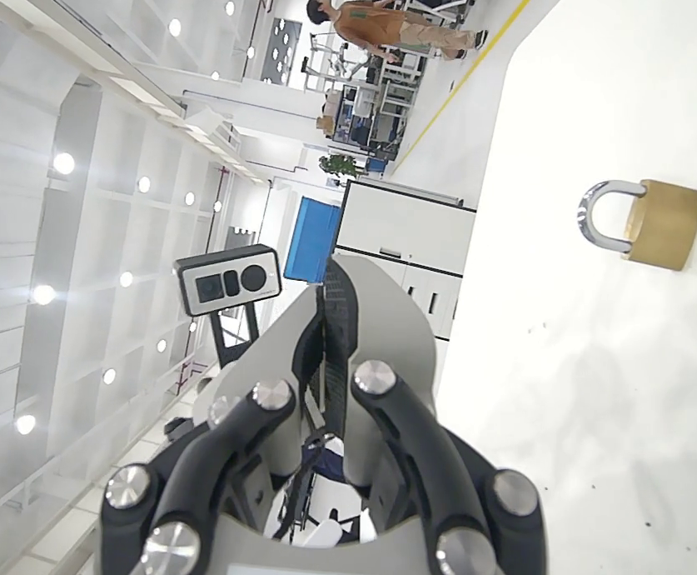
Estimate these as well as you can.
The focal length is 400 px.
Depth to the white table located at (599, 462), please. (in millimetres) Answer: 253 millimetres
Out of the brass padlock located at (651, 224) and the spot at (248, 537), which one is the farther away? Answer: The brass padlock located at (651, 224)
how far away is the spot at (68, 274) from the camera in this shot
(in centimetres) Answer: 359 centimetres
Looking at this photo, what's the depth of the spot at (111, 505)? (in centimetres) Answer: 6 centimetres
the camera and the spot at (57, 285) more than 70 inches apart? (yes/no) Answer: Yes
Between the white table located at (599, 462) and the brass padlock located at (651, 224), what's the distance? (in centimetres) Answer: 14 centimetres
